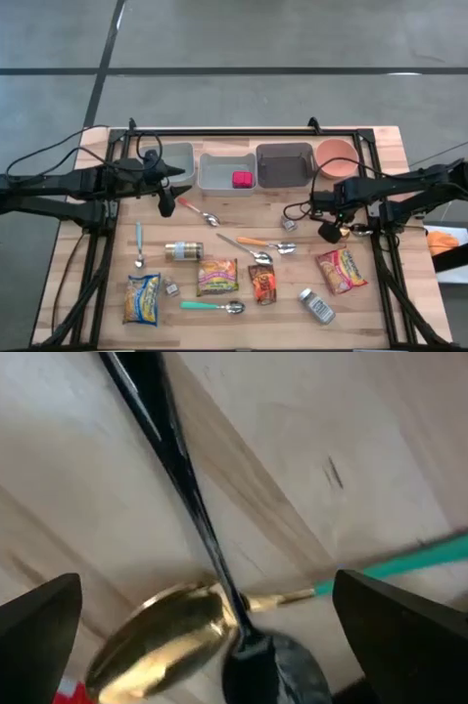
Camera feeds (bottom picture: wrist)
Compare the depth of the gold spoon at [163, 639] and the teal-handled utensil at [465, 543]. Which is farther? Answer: the teal-handled utensil
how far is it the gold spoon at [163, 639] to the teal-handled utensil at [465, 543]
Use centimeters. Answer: 12.8 cm
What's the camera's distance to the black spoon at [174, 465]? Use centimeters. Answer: 12.4 cm
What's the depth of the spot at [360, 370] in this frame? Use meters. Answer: 0.126 m
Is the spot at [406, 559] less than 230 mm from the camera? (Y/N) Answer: Y
